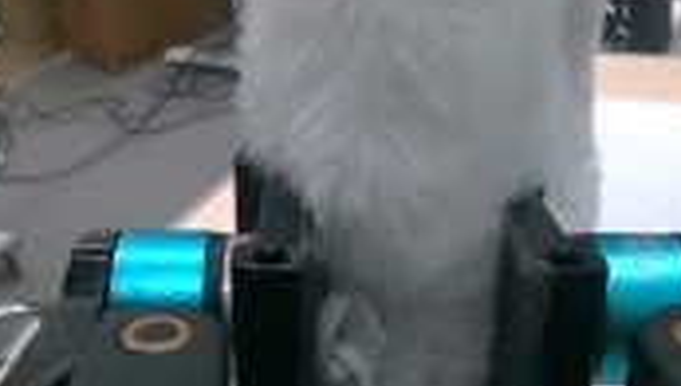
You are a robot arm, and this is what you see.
(1) The fur near 431,21 and the surface at 72,183: how much farther off is the second one?
A: 1969mm B: 1034mm
Solution: A
(2) The surface at 541,273 and the surface at 222,124: how much farther off is the second one?
A: 452mm B: 4609mm C: 980mm D: 2125mm
Solution: D
(3) The surface at 135,324 and the surface at 659,29: how much farther off is the second one?
A: 1897mm B: 1162mm
Solution: A
(4) Estimate how far the fur near 431,21 lies from the surface at 135,324 in the physical scene.
A: 71mm B: 42mm
Solution: B
(5) Camera-to-surface at 450,167 range?
A: 91mm B: 55mm
Solution: A
(6) Tell me the distance from the viewpoint to the surface at 431,68.
A: 131mm B: 195mm C: 88mm D: 59mm
Solution: C
